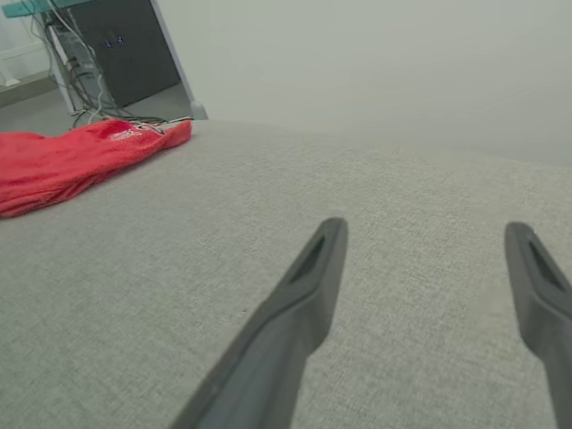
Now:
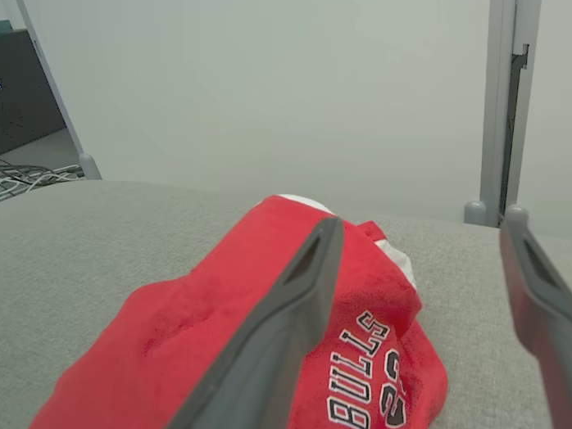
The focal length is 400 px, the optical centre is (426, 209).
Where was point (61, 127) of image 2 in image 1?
[176, 80]
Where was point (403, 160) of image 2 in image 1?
[514, 104]
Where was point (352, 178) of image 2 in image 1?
[455, 125]
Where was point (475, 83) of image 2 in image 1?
out of view
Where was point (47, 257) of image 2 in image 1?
[162, 186]
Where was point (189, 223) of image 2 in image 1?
[298, 158]
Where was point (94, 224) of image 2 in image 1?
[206, 157]
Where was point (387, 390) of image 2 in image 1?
hidden
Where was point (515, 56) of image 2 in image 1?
out of view
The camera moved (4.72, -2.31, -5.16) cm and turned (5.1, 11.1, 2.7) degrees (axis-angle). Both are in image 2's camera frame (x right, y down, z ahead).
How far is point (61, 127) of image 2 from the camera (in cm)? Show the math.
Same point in image 1: (176, 80)
Lens distortion: too large to triangulate
Depth ≈ 181.8 cm
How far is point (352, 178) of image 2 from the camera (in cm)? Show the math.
Same point in image 1: (455, 125)
Lens distortion: small
Without the rotation = (455, 125) rotated by (-5.1, -11.1, -2.7) degrees = (374, 162)
Parallax in x = 374 - 352 = 22 px
Pixels from centre = 374 - 426 = -52 px
Depth = (focal length · move right - pixels from centre · move ahead) / parallax = (400 · 4.72 - (-52) · (-5.16)) / 22 = (1888 - 268.32) / 22 = 1619.68 / 22 = 73.6 cm
